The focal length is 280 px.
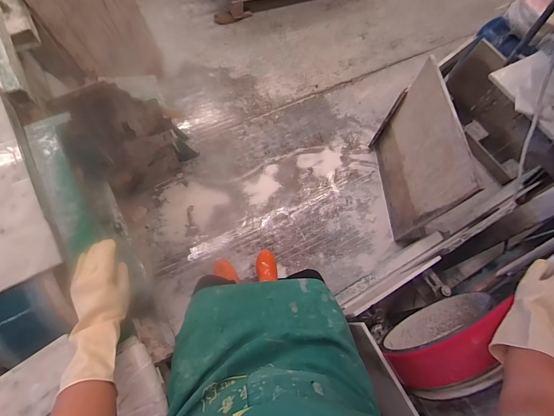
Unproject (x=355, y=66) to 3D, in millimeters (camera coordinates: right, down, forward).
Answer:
(492, -882, 1721)

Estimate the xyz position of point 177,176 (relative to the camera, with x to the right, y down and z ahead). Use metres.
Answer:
(-0.504, -0.160, 1.390)

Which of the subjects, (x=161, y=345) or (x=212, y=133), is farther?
(x=212, y=133)

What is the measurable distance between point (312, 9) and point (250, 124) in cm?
102.5

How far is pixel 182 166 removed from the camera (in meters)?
1.41

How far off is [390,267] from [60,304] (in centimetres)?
106.3

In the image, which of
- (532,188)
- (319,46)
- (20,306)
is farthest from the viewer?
(319,46)

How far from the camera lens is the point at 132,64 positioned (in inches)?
54.03

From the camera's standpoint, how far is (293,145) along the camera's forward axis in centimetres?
151.5

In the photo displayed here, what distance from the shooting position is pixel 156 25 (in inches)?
65.17

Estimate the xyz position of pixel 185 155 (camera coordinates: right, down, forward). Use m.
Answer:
(-0.456, -0.263, 1.372)

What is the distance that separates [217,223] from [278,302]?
29.07 inches

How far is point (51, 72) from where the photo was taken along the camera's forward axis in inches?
39.95

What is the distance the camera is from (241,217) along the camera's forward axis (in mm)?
1361

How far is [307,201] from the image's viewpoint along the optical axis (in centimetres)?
139.7

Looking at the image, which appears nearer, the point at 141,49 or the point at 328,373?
the point at 328,373

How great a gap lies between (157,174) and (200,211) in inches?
10.36

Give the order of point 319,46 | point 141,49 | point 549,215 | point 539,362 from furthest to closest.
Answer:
1. point 319,46
2. point 141,49
3. point 549,215
4. point 539,362

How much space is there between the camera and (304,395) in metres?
0.40

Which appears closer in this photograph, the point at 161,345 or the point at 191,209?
the point at 161,345

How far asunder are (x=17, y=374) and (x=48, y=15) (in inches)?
43.26

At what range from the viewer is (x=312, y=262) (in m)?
1.29

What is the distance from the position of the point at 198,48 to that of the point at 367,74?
1058 millimetres
